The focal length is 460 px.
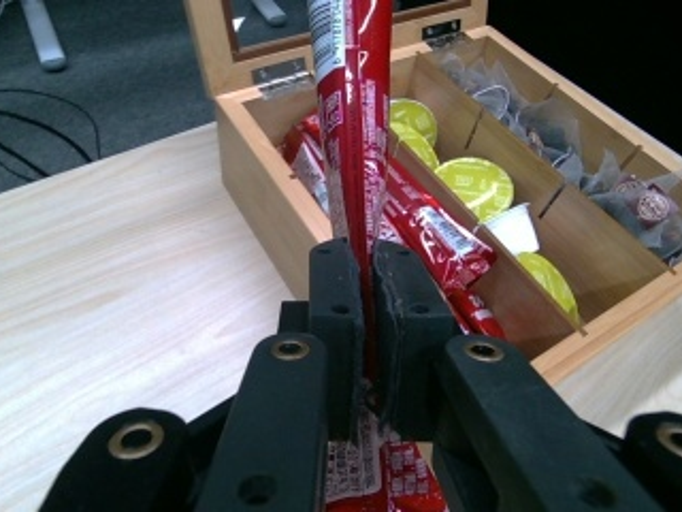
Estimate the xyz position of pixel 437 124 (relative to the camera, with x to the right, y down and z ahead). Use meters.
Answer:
(0.069, -0.094, 0.337)

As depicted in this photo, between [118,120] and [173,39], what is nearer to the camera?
[118,120]

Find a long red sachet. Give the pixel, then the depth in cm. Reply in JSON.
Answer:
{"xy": [352, 118], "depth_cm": 10.3}

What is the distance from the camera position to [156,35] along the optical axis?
152.6 centimetres

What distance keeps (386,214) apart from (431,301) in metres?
0.169

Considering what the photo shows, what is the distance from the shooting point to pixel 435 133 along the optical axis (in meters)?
0.335

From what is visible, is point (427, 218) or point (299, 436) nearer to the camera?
point (299, 436)

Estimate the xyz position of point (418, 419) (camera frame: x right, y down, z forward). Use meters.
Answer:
(0.014, 0.029, 0.084)

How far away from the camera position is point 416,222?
243 millimetres

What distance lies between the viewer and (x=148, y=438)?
2.36 inches

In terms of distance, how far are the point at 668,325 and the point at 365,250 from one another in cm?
29.5

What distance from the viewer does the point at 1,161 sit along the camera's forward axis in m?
1.126

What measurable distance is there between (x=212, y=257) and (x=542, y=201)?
0.687 ft

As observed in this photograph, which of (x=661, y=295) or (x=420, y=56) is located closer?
(x=661, y=295)

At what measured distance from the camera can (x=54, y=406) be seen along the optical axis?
231mm

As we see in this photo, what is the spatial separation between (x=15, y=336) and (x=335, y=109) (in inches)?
9.65

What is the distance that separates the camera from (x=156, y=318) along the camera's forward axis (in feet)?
0.876

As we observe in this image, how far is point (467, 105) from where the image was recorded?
310 millimetres
